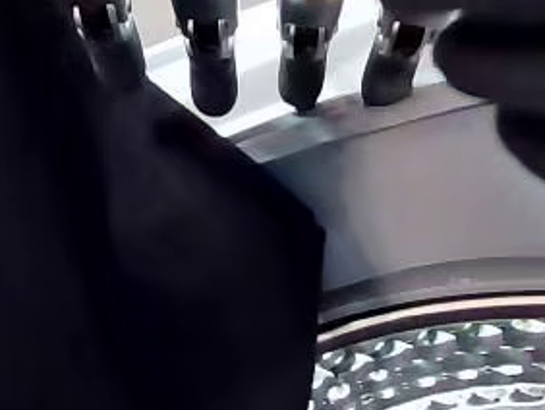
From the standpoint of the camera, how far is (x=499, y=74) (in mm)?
70

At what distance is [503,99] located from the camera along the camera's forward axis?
0.238 feet

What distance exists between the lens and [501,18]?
66 mm

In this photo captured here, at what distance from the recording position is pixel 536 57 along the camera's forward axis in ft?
0.220

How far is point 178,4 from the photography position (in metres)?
0.144

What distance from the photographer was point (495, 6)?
6.5 centimetres
